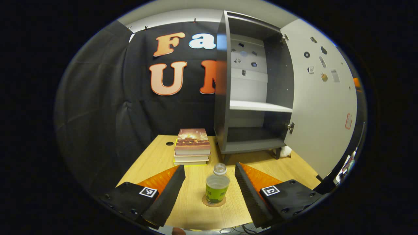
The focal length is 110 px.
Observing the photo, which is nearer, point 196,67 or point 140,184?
point 140,184

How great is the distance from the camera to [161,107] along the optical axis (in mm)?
830

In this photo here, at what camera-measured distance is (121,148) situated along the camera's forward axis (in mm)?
606

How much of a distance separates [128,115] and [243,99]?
0.952m

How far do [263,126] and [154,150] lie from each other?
2.556 feet

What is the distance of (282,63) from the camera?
437 millimetres

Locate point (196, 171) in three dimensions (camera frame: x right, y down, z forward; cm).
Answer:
(-5.9, 29.5, 45.4)

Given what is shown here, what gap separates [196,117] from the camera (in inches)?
33.63

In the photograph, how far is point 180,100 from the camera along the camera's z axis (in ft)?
2.676

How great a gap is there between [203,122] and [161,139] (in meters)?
0.384

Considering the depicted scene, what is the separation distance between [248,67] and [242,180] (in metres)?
0.741

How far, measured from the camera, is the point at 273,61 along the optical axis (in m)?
0.523

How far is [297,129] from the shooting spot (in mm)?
350

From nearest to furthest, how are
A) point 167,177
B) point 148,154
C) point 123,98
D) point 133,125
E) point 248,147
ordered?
point 167,177
point 248,147
point 148,154
point 123,98
point 133,125

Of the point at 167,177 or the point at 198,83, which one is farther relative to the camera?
the point at 198,83

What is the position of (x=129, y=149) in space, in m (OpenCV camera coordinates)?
(-0.699, 0.310, 0.693)

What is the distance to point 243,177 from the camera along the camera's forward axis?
0.102 metres
